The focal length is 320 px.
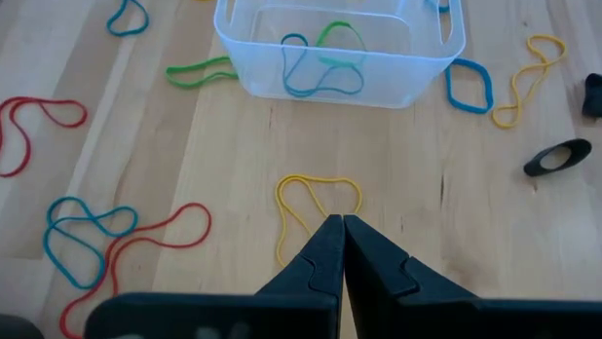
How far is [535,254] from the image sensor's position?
0.264 m

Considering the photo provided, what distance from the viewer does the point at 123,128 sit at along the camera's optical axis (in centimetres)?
29.6

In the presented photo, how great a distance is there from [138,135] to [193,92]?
6.6 cm

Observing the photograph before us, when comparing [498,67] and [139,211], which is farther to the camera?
[498,67]

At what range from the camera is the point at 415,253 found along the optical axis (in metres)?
0.262

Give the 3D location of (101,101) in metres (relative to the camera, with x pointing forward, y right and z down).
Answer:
(0.305, -0.193, -0.066)

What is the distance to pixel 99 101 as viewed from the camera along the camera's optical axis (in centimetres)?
30.5

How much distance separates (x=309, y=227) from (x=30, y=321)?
0.223 m

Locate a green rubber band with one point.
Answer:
[324, 33]

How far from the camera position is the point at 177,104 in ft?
1.005

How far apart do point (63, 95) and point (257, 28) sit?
204mm

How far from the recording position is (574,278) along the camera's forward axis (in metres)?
0.258

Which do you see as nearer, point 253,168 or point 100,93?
point 253,168

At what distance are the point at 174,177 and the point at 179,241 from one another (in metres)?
0.057

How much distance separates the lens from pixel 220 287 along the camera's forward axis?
0.248 metres

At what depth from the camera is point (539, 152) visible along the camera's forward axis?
0.297 metres

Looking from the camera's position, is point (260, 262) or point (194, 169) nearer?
point (260, 262)

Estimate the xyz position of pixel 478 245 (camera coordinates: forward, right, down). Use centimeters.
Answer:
(26.6, 15.2, 6.5)
